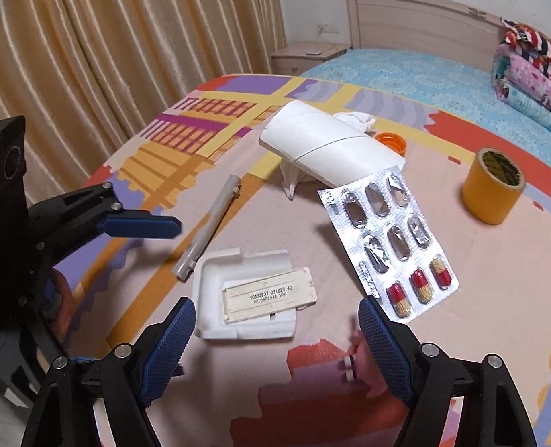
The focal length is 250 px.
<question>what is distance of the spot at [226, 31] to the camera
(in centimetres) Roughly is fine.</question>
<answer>Looking through the camera, the spot at [226, 31] is about 125 cm away.</answer>
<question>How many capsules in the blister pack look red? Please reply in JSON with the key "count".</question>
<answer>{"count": 3}</answer>
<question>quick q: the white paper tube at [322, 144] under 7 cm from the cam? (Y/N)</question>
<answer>N</answer>
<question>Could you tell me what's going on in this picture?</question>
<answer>A black gripper with blue-grey pads is reaching over a table with a colourful patterned surface. On it are a white tray with a pale labelled bar, a grey rod, a white roll, a blister pack of capsules and a yellowish cylinder. A bed, a nightstand and curtains can be seen in the background.</answer>
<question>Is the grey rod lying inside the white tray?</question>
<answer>No, the grey rod is lying on the table beside the tray.</answer>
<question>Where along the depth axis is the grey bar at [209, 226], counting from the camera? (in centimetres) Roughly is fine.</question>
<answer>The grey bar at [209, 226] appears at a camera distance of 18 cm.</answer>
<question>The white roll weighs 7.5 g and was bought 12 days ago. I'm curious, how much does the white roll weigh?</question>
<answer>The white roll weighs 7.5 g.</answer>
